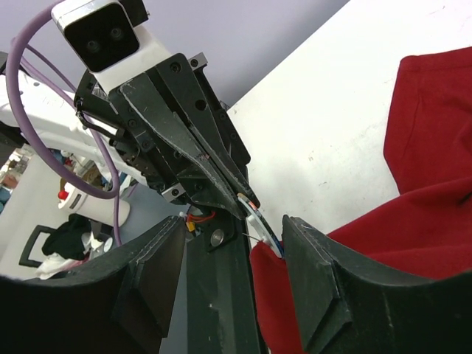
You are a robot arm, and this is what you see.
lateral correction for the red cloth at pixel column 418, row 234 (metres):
0.174 right
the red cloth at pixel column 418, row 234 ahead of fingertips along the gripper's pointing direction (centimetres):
4.9
